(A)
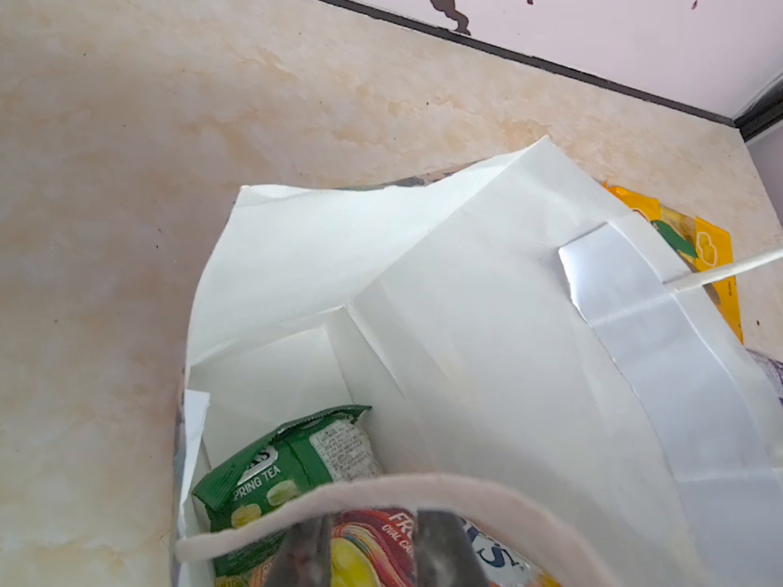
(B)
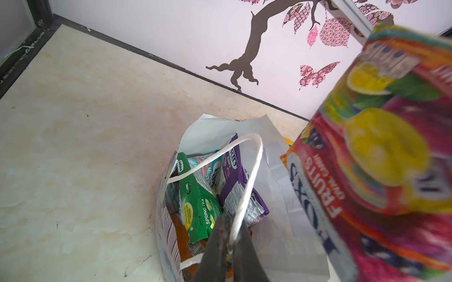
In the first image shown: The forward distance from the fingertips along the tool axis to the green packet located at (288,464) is 16.5 centimeters.
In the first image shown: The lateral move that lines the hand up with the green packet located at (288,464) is 4.8 centimeters to the left.
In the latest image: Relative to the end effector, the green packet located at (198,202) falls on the left.
